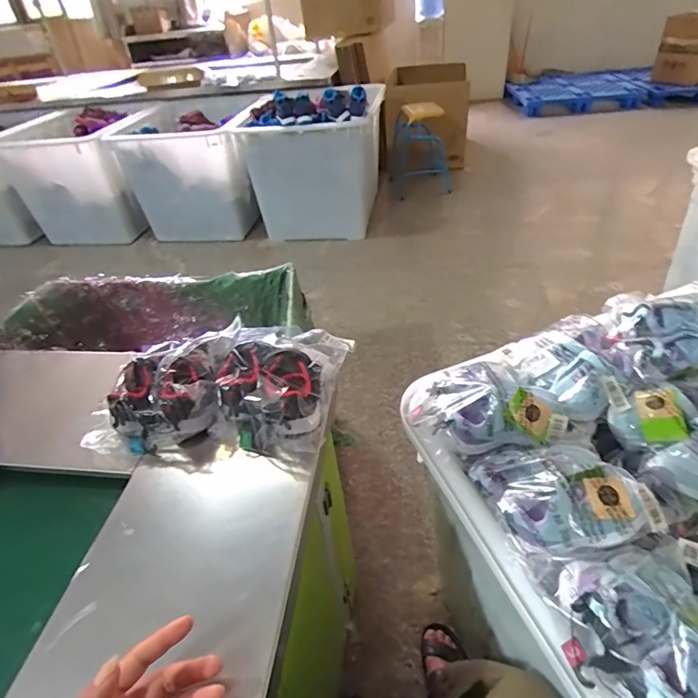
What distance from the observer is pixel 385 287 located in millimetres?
2246

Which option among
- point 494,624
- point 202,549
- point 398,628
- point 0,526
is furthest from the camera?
point 398,628

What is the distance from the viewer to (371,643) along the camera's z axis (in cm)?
105.0

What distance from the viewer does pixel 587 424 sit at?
66.6 centimetres

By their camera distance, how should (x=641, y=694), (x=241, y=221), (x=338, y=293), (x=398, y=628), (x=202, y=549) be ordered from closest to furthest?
(x=641, y=694)
(x=202, y=549)
(x=398, y=628)
(x=338, y=293)
(x=241, y=221)

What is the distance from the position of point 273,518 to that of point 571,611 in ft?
1.073

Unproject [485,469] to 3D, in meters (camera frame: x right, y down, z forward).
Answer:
(0.178, 0.157, 0.589)

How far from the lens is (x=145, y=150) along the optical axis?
230.3cm

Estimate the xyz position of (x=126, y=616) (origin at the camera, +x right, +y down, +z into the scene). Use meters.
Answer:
(-0.229, 0.276, 0.465)

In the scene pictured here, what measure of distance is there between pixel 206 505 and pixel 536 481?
398 millimetres

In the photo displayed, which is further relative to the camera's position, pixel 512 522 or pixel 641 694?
pixel 512 522

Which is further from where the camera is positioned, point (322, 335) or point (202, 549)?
point (322, 335)

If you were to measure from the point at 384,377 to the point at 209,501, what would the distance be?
3.988 ft

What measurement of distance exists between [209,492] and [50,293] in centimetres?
88.0

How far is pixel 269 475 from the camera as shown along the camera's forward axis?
57.5 cm

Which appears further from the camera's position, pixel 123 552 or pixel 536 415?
pixel 536 415

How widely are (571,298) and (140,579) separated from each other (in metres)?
2.239

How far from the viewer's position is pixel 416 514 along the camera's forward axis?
1286 millimetres

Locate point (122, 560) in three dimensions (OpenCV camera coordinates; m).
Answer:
(-0.256, 0.238, 0.509)

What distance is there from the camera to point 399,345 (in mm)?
1878

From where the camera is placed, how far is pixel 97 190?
2481 millimetres

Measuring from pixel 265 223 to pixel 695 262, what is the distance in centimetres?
214.2

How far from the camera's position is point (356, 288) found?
2213 millimetres
